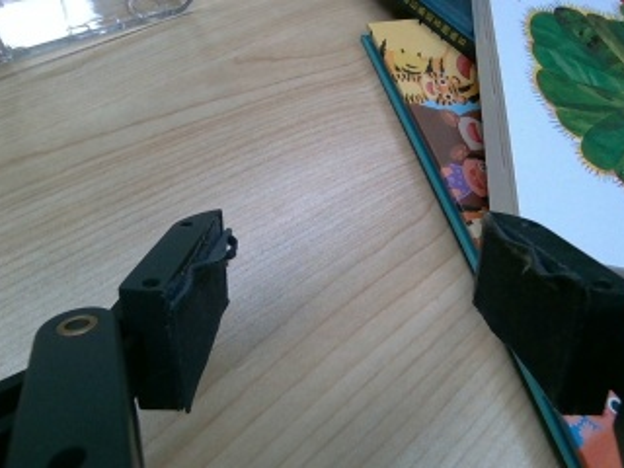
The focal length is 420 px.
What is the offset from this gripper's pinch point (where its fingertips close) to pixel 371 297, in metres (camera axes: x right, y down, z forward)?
(0.012, 0.021, 0.039)

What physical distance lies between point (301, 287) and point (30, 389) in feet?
0.32

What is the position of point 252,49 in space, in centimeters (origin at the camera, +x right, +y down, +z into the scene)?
(-2.6, -8.0, 18.3)

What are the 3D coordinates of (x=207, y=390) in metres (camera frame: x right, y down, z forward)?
(-0.031, 0.047, 0.125)

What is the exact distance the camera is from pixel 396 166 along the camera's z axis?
17.7cm

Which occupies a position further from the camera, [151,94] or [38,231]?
[151,94]

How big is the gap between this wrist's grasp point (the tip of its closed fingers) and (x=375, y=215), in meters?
0.06

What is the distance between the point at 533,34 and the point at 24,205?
0.20m

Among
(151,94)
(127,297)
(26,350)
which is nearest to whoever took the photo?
(127,297)

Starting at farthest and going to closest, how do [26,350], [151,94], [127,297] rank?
[151,94]
[26,350]
[127,297]

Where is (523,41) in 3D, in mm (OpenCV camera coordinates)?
(87, -79, 173)

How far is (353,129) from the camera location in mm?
179

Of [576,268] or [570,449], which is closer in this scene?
[576,268]

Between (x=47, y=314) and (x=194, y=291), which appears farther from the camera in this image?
(x=47, y=314)

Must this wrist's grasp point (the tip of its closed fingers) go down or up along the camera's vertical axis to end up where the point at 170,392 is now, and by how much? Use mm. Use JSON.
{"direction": "down", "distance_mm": 26}

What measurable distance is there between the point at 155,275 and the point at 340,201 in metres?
0.10

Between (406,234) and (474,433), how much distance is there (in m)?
0.07

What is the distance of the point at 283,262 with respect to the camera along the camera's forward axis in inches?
5.80

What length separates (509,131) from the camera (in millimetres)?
149

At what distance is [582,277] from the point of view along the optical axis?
6.9 cm

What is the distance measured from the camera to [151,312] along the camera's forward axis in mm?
70

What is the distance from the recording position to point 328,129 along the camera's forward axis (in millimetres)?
175

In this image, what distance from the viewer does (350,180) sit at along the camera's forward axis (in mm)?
168

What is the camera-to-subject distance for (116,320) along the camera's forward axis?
0.227 feet

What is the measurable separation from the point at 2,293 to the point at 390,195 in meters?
0.14

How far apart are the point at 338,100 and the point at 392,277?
0.266ft

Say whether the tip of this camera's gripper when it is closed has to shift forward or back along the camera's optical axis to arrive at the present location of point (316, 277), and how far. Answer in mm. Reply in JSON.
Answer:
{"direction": "forward", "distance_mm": 37}
